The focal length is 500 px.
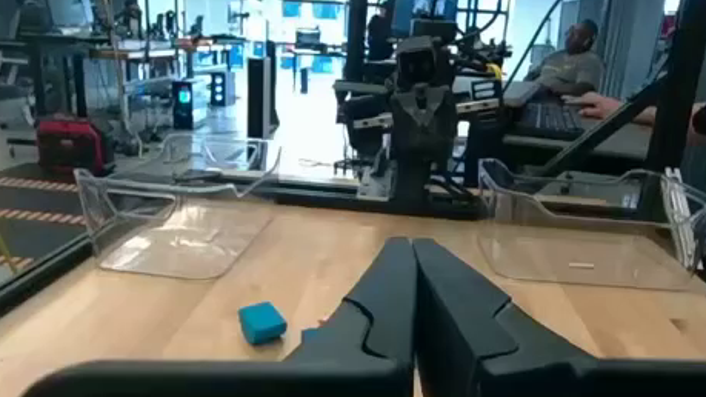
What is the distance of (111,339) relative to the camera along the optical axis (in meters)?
0.429

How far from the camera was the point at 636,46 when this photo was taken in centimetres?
356.4

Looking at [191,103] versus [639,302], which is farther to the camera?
[191,103]

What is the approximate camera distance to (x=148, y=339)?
43.1 cm

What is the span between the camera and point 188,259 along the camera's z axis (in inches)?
22.71

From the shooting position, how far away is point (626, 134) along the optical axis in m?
1.030

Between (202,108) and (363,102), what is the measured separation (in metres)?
4.702

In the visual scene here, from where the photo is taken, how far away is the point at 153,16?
182.79 inches

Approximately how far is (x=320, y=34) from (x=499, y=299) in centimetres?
470.6

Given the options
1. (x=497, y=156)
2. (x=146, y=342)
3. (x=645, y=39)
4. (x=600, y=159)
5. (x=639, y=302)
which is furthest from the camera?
(x=645, y=39)

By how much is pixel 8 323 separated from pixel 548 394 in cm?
52.2

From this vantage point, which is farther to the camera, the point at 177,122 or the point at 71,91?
the point at 177,122

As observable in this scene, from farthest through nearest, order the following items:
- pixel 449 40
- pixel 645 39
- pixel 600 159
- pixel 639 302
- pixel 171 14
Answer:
pixel 171 14 > pixel 645 39 > pixel 600 159 > pixel 449 40 > pixel 639 302

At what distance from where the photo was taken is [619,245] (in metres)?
0.640

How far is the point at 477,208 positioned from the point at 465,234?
0.256 ft

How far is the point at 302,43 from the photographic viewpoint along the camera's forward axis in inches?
174.94

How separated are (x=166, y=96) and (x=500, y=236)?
469.0cm

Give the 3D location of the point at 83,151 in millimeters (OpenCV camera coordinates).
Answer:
(-2025, -355, 3769)

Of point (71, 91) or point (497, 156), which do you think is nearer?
point (497, 156)

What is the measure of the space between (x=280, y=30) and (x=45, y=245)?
2834 mm

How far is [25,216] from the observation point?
9.824 feet

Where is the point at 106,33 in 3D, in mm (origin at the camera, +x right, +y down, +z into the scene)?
(-2115, -1424, 4266)

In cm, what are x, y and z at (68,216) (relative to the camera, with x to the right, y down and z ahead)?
(-171.2, 10.5, 302.8)
